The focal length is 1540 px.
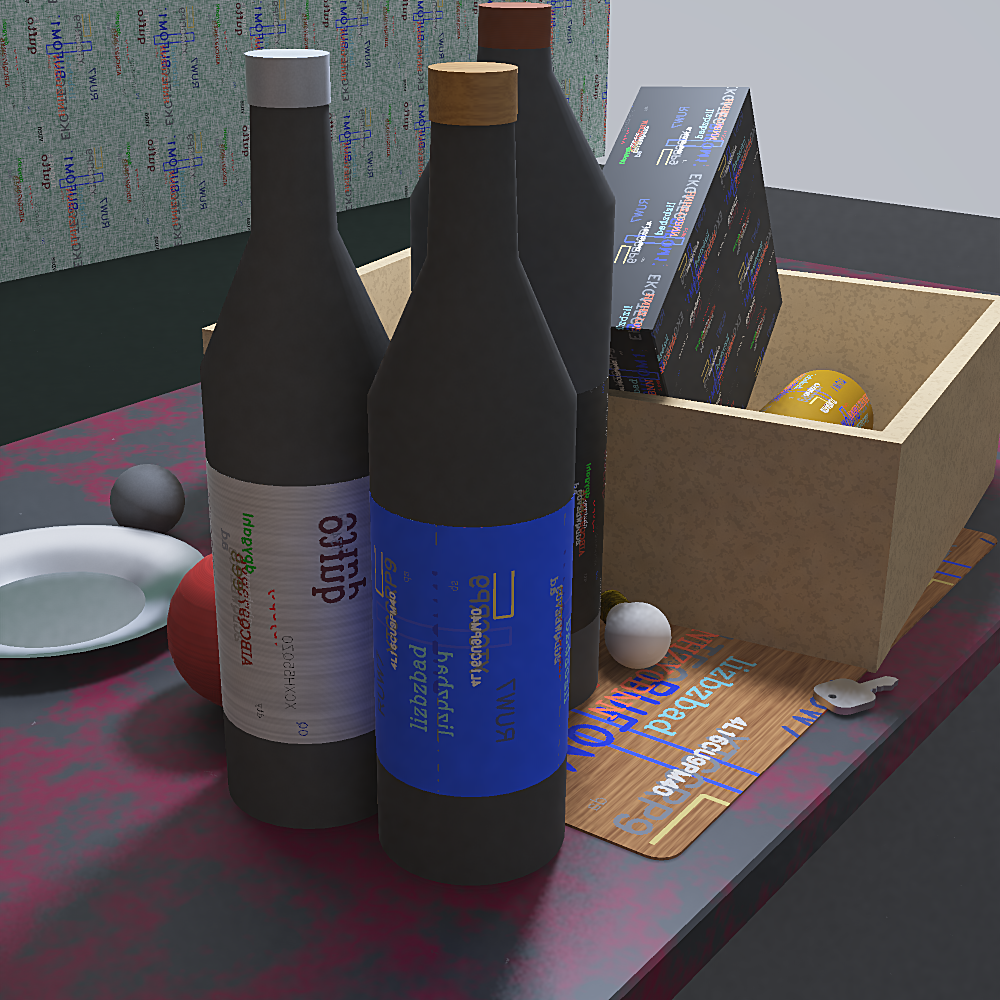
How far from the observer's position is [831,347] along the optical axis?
1.012m

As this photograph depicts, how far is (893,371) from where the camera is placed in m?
0.998

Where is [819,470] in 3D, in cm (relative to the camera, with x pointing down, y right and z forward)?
(-1.4, 15.2, 73.4)

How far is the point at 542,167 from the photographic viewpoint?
2.044 ft

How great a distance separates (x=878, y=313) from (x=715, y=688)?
357mm

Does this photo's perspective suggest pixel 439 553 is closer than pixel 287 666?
Yes

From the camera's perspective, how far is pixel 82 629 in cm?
78.4

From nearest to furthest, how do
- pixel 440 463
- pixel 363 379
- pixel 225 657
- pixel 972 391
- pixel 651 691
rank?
pixel 440 463 → pixel 363 379 → pixel 225 657 → pixel 651 691 → pixel 972 391

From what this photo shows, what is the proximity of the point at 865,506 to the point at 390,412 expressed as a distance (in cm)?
28.9

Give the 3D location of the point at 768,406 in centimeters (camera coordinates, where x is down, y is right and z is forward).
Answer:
(-5.7, 16.4, 93.9)

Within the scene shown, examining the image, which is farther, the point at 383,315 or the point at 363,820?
the point at 383,315

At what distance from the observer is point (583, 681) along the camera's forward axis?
71.9cm

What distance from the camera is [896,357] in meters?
0.994

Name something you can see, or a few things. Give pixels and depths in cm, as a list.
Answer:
- ball [147, 498]: 87.7 cm
- bulb [634, 631]: 73.7 cm

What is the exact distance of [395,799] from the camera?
23.37 inches

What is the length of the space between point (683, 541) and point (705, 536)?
0.013 metres

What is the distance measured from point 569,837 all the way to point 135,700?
0.228 metres

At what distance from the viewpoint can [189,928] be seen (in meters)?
0.569
